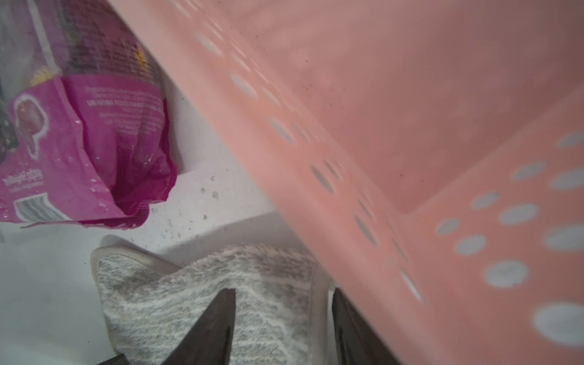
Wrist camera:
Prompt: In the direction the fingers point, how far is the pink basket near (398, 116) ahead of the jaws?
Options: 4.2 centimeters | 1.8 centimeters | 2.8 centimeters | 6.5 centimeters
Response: 4.2 centimeters

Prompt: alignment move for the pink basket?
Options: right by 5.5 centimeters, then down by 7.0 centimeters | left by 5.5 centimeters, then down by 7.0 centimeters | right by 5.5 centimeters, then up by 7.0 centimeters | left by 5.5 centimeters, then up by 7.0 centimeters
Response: right by 5.5 centimeters, then up by 7.0 centimeters

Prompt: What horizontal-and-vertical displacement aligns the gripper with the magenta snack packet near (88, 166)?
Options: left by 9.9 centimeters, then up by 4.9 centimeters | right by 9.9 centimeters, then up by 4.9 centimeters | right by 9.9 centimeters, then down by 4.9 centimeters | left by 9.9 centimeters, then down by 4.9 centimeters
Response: left by 9.9 centimeters, then up by 4.9 centimeters

